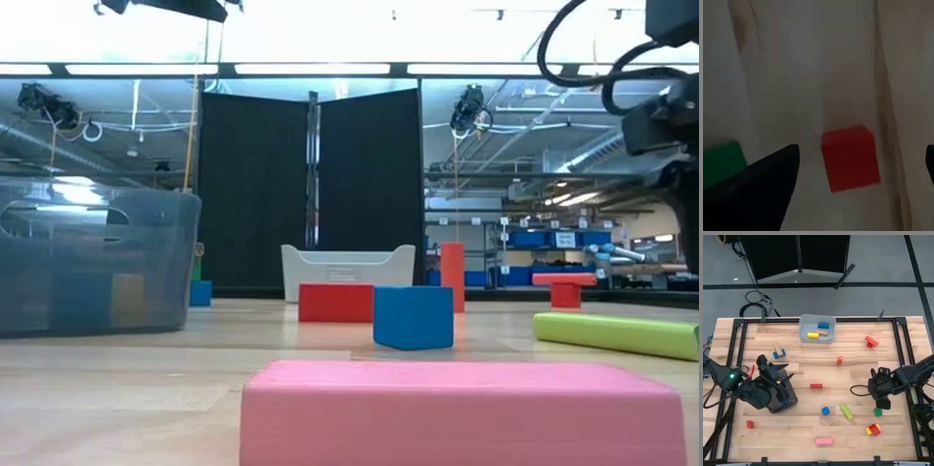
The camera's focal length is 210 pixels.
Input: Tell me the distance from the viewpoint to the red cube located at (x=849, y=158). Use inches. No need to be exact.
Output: About 4in.
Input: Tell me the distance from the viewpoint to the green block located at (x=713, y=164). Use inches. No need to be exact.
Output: About 6in.
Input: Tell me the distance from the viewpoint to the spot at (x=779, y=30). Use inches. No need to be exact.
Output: About 5in.
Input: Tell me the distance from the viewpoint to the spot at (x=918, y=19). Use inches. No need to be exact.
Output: About 5in.
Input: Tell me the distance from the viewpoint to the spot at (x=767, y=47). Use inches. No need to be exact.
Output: About 5in.
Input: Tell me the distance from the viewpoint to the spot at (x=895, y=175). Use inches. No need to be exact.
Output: About 6in.
